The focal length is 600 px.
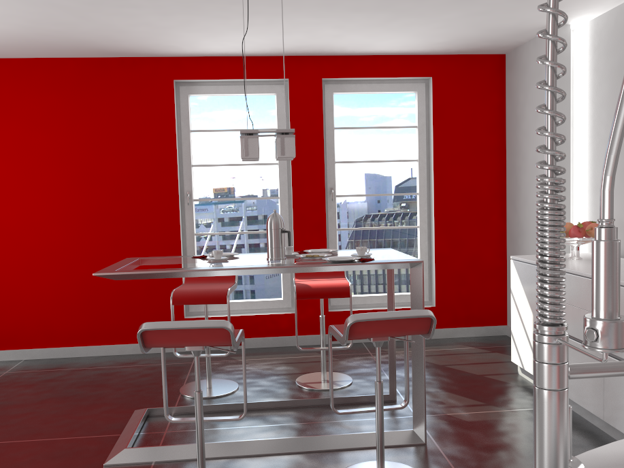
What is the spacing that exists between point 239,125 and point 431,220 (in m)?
1.97

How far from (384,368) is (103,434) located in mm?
2141

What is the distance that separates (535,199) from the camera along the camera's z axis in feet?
16.4

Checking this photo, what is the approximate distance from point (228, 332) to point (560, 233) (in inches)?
77.3

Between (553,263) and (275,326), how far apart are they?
16.0 feet

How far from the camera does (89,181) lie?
5.26m

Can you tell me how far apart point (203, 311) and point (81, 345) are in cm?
110

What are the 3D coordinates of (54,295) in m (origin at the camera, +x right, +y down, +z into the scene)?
(-2.25, 0.54, 5.29)

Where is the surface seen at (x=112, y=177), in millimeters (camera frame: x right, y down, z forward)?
(-1739, -490, 5273)

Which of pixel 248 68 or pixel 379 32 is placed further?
pixel 248 68

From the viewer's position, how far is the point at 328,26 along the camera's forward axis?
176 inches

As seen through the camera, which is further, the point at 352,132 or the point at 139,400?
the point at 352,132

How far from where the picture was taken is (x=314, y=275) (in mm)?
4520

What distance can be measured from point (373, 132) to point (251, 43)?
4.59ft

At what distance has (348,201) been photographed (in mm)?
5594

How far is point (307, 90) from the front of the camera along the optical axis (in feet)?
17.6

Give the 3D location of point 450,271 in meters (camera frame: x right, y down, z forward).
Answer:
(1.28, 0.35, 5.59)

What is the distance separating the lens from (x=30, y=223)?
17.2 ft

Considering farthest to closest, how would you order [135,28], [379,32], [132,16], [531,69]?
[531,69], [379,32], [135,28], [132,16]

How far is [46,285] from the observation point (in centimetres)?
528

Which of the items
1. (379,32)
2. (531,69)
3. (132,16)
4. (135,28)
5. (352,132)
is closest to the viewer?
(132,16)

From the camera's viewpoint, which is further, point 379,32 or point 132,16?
point 379,32

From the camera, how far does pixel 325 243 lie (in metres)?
5.47
